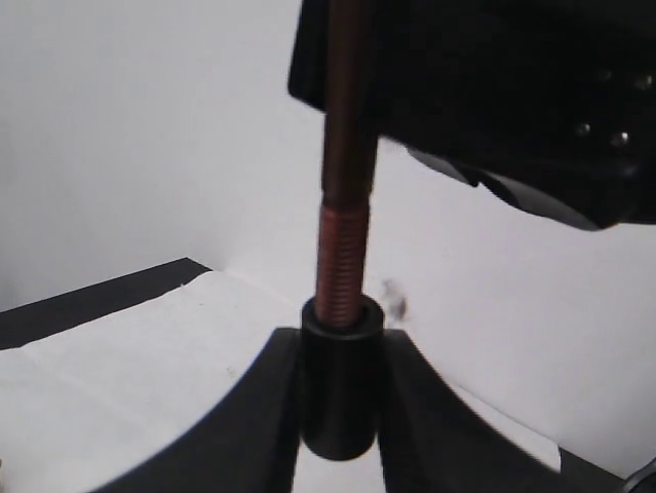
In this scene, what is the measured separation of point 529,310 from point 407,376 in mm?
639

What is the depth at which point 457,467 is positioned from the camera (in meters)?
0.07

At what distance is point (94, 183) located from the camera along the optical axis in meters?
0.97

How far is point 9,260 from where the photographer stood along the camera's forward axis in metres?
1.12

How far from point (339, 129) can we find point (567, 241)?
621mm

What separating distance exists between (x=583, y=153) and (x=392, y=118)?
0.159 ft

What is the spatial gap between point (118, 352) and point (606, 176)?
62.3cm

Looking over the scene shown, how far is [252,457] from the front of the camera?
0.07m

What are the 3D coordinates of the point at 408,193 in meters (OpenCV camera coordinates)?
(0.111, -0.073, 0.698)

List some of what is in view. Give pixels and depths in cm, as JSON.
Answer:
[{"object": "copper-coloured bolt", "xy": [340, 258], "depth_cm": 9.6}, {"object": "short black sleeve", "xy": [340, 402], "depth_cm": 10.7}]

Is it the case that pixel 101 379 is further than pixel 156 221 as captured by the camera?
No

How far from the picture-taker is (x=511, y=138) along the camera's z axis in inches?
3.78

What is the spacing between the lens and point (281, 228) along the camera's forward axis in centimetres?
81.2

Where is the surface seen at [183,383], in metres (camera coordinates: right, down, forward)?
(-0.170, 0.161, 0.606)

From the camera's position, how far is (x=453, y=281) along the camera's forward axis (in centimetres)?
71.1

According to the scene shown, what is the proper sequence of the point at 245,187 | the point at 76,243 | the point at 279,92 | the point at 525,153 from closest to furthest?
the point at 525,153
the point at 279,92
the point at 245,187
the point at 76,243

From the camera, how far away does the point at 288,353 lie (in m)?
0.10

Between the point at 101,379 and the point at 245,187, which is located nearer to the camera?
the point at 101,379
